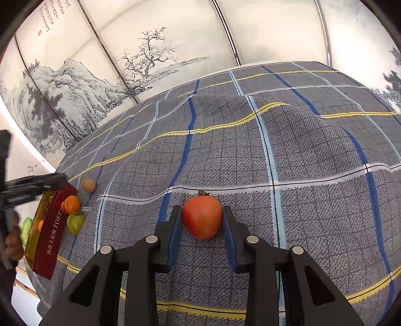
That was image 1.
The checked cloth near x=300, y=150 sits 0.133 m from the camera.
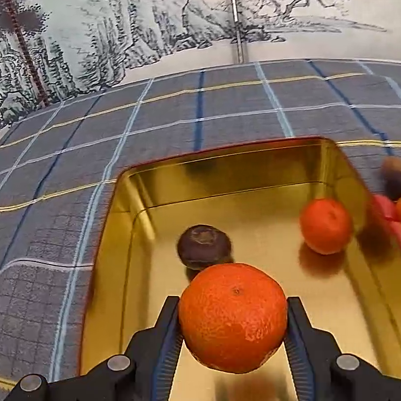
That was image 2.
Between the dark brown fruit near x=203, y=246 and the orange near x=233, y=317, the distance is 0.114 m.
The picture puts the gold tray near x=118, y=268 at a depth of 0.205 m.
